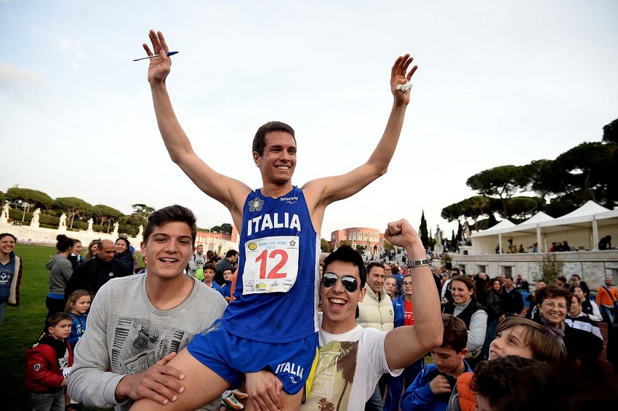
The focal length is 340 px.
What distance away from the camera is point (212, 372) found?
217 centimetres

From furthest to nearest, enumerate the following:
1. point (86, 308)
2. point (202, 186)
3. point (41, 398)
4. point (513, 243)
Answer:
point (513, 243), point (86, 308), point (41, 398), point (202, 186)

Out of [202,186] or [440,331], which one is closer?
[440,331]

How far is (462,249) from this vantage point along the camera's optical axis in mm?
49406

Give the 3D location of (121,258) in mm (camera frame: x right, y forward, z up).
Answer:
(-4631, 8461, -1308)

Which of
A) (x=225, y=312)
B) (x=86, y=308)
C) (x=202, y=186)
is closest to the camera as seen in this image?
(x=225, y=312)

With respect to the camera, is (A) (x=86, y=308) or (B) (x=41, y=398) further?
(A) (x=86, y=308)

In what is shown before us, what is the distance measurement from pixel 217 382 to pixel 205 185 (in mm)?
1511

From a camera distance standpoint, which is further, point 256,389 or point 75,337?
point 75,337

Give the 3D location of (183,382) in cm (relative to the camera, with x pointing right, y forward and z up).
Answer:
(-75, 206, -106)

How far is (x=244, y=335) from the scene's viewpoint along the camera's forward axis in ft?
7.27

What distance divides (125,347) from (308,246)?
56.7 inches

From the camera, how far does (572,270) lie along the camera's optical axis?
2425 cm

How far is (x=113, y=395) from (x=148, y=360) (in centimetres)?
31

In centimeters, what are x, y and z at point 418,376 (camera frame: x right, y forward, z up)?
(105, 330, -164)

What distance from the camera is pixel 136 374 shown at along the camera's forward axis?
2.24 metres

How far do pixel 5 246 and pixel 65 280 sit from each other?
1283 mm

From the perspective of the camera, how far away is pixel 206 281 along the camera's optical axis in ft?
28.1

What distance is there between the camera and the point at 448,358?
10.0 feet

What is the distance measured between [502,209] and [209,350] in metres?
67.6

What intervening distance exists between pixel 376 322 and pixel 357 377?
3948 mm

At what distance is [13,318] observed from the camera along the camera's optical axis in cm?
984

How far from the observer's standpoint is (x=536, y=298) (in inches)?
196
